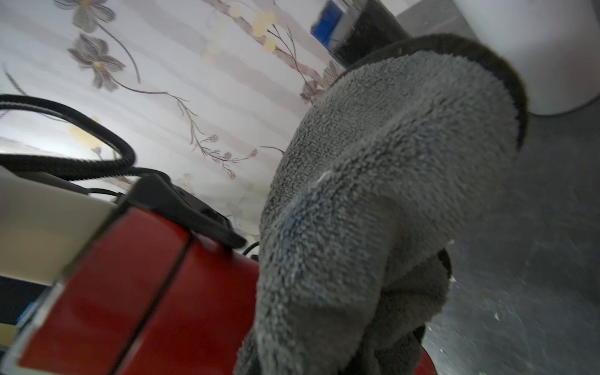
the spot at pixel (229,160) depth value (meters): 0.685
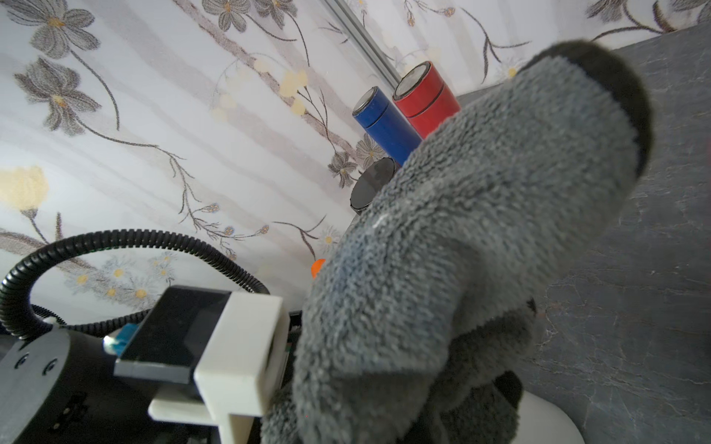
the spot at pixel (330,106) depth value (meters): 0.704
